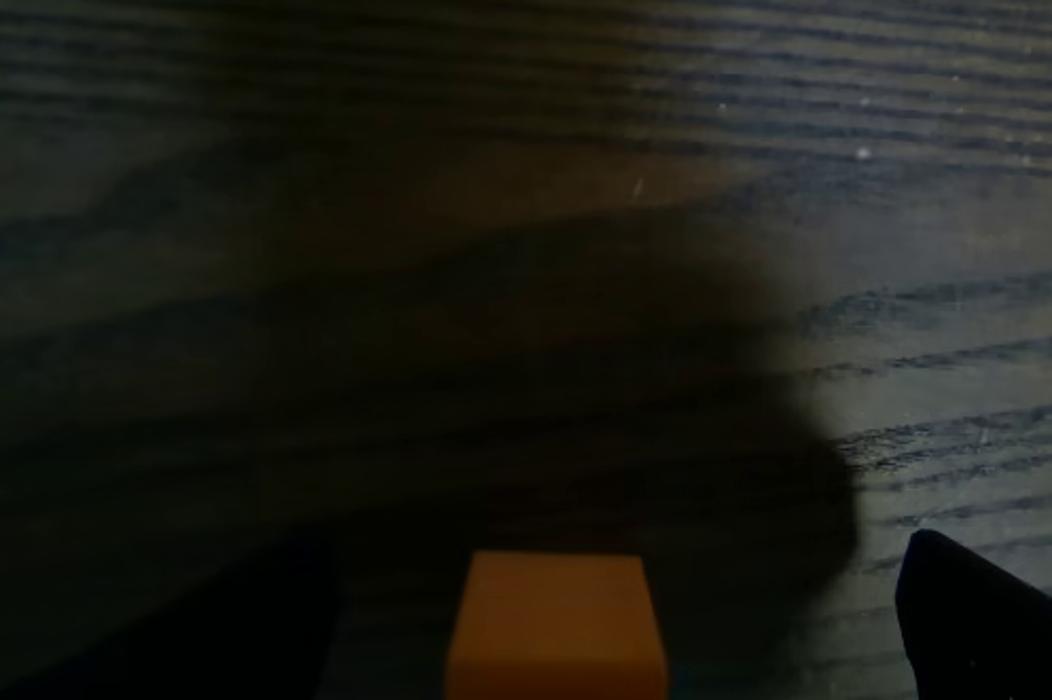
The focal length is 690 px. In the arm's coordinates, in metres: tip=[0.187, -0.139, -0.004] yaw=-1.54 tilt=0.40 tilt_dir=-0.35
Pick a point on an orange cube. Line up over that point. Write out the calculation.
Orange cube: pixel (555, 620)
Going straight down, the gripper lands at: (611, 574)
Gap right in the picture ≈ -0.008 m
Gap up in the picture ≈ 0.000 m
Picture right, in the arm's axes = (cos(yaw), sin(yaw)) = (cos(-1.54), sin(-1.54)) = (0.031, -1.000)
Picture up, in the arm's axes = (-sin(yaw), cos(yaw)) = (1.000, 0.031)
Move = gap right · picture right + gap up · picture up = -0.008 · (0.031, -1.000) + 0.000 · (1.000, 0.031) = (0.000, 0.008) m
Goal = tip + move = (0.187, -0.139) + (0.000, 0.008) = (0.187, -0.131) m
Length of the move = √(0.000² + 0.008²) = 0.008 m
Lined up before the move (within 0.02 m)? 0.008 < 0.02, so yes
